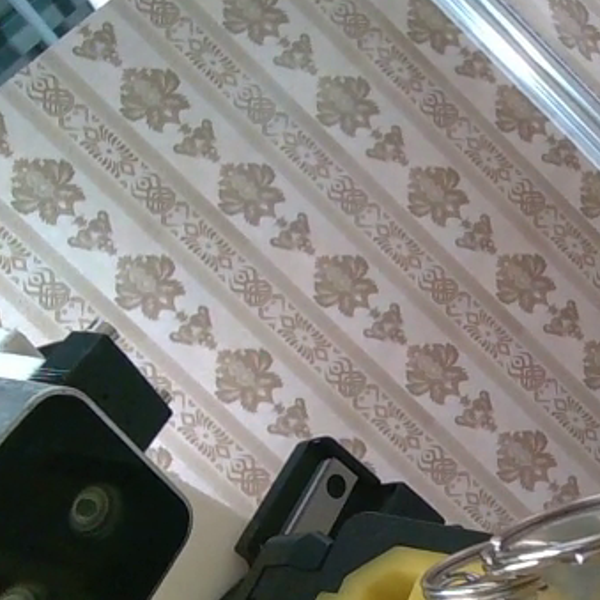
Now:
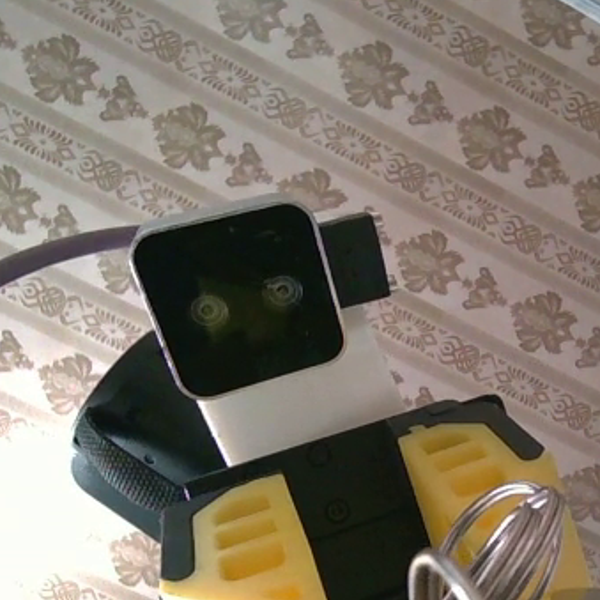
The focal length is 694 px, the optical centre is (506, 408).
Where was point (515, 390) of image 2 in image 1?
[481, 514]
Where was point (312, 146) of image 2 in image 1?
[361, 235]
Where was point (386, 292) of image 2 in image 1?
moved
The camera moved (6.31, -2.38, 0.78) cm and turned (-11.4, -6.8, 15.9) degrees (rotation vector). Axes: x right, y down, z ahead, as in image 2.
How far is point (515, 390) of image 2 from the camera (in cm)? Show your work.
In image 1: (481, 514)
Lens distortion: small
Corrected for the turn = (481, 514) rotated by (11.4, 6.8, -15.9) degrees = (573, 368)
Disparity in x = 573 - 515 = 58 px
Pixels from centre = 573 - 506 = 67 px
Depth = (focal length * move right - pixels from centre * move ahead) / disparity = (694 * 6.31 - 67 * 0.78) / 58 = (4379.14 - 52.26) / 58 = 4326.88 / 58 = 74.6 cm
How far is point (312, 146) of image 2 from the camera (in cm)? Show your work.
In image 1: (361, 235)
Lens distortion: small
Corrected for the turn = (361, 235) rotated by (11.4, 6.8, -15.9) degrees = (375, 125)
Disparity in x = 375 - 312 = 63 px
Pixels from centre = 375 - 506 = -131 px
Depth = (focal length * move right - pixels from centre * move ahead) / disparity = (694 * 6.31 - (-131) * 0.78) / 63 = (4379.14 - (-102.18)) / 63 = 4481.32 / 63 = 71.1 cm
